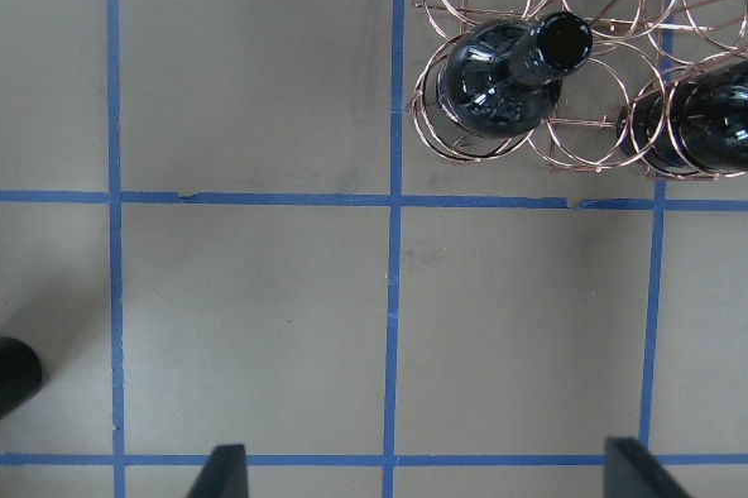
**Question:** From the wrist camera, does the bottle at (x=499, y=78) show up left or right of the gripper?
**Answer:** Right, that's it.

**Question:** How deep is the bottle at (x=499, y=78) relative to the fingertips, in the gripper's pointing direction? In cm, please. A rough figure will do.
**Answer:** 18 cm along the approach axis.

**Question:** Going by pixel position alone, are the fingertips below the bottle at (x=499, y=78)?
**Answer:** Yes.

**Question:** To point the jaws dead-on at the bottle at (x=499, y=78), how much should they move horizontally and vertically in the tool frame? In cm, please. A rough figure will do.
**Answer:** Move the gripper 6 cm right and 13 cm up.

